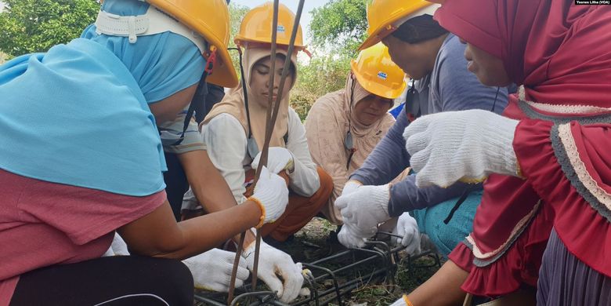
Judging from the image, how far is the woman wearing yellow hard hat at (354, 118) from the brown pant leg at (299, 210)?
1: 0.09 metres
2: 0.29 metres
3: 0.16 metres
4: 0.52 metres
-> 4
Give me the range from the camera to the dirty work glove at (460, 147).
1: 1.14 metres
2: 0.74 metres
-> 1
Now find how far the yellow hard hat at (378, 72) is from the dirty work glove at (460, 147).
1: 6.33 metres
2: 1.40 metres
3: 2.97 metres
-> 2
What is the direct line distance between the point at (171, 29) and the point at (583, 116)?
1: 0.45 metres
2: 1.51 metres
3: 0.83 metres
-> 3
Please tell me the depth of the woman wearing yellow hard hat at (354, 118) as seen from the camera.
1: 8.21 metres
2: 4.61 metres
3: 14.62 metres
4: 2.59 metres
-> 4
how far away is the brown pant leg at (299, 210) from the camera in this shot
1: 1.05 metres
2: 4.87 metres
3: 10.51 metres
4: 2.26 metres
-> 4
